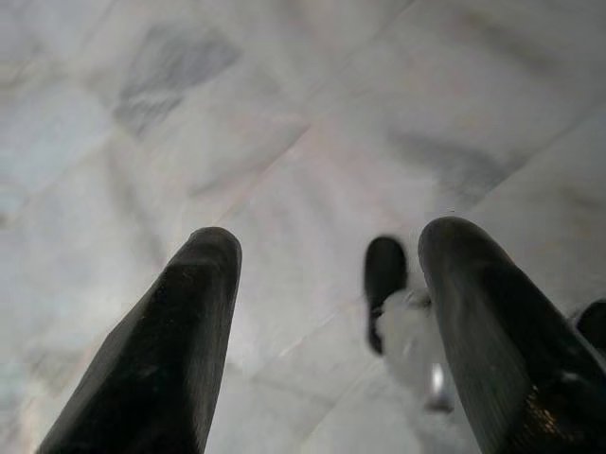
**Question:** Estimate how far pixel column 237, row 417 lies from pixel column 298, row 219 in the physical scene. No need to be exact.
**Answer:** 358 millimeters.

**Question:** How do pixel column 12, row 140 and pixel column 276, row 309 compare, which is closer to the camera?
**Answer:** Pixel column 276, row 309.

**Question:** Give me the depth of pixel column 237, row 417. No need to be exact.
**Answer:** 661 millimeters.

**Question:** depth from camera for pixel column 298, row 219
No need to be exact.
**Answer:** 647 millimeters.

**Question:** Compute the norm of the vector from pixel column 109, row 260 to pixel column 276, row 309. No need to be exact.
**Answer:** 322 millimeters.

**Question:** does pixel column 300, row 177 exceed 1000 millimeters in distance from the camera
Reply YES or NO.
**Answer:** NO.

**Question:** I want to know how far pixel column 109, row 260 is from the camera. No need to be exact.
**Answer:** 696 millimeters.

**Question:** How long would a straight line from pixel column 12, row 140 to pixel column 300, row 177 be? No need to be exact.
**Answer:** 595 millimeters.

